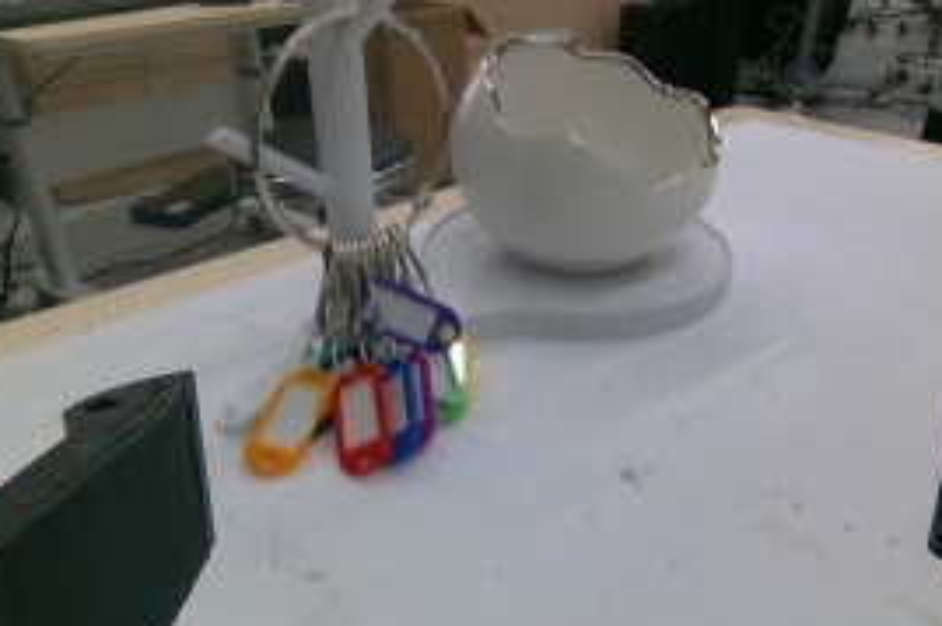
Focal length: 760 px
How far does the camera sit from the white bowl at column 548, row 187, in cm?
The depth is 34.0cm.
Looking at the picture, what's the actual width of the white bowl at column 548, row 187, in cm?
I'd estimate 12.6cm.
